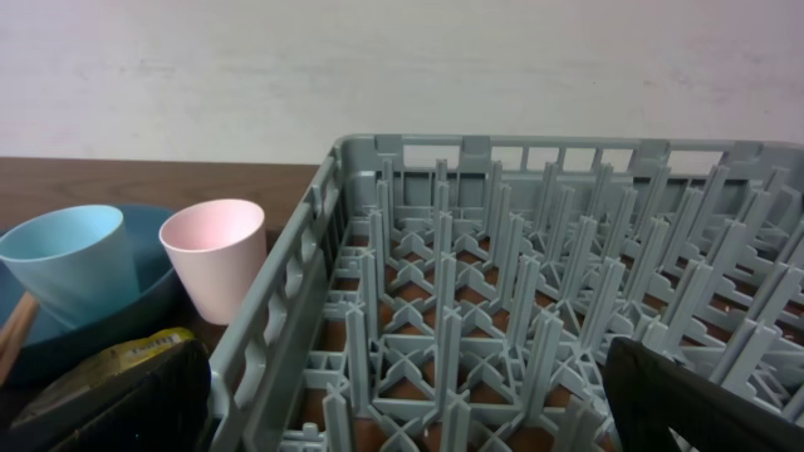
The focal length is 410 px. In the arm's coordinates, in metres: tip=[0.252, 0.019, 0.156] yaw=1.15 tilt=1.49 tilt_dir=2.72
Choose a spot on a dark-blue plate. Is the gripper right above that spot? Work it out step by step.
Dark-blue plate: pixel (54, 350)
Where the gripper would land: below the picture
Error right in the picture ≈ -0.228 m
Error up in the picture ≈ 0.120 m
Picture right, in the arm's axes = (cos(yaw), sin(yaw)) = (cos(1.15), sin(1.15)) = (0.408, 0.913)
Picture up, in the arm's axes = (-sin(yaw), cos(yaw)) = (-0.913, 0.408)
Move = error right * picture right + error up * picture up = -0.228 * (0.408, 0.913) + 0.120 * (-0.913, 0.408) = (-0.203, -0.159) m
Target = tip + move = (0.252, 0.019) + (-0.203, -0.159) = (0.049, -0.140) m
Distance to move = sqrt((-0.203)^2 + (-0.159)^2) = 0.258 m
Lined up (within 0.02 m)? 0.258 >= 0.02, so no
